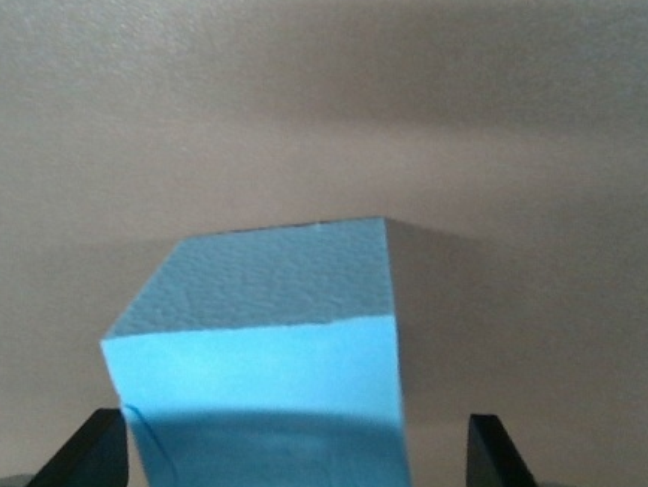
The depth of the blue cube at (x=272, y=393) is 11.2 centimeters.
The surface at (x=353, y=274) is at a depth of 12.5 centimeters.
The surface at (x=627, y=390) lies at roughly 16.4 centimeters from the camera.
